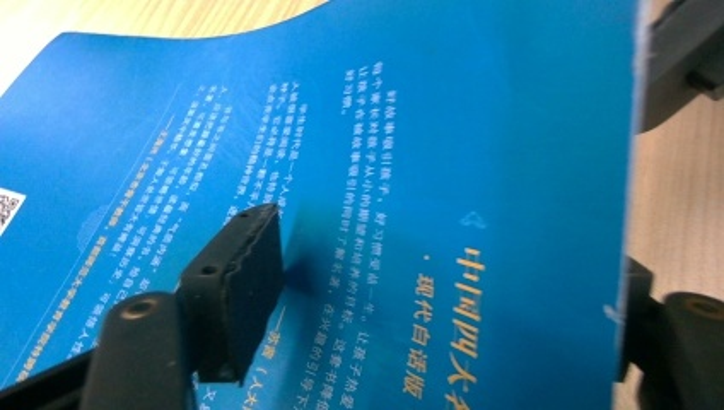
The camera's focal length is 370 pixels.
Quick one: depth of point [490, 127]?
Maybe 97 millimetres.
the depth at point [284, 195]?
I'd estimate 119 millimetres.
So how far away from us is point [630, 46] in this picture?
About 82 millimetres.
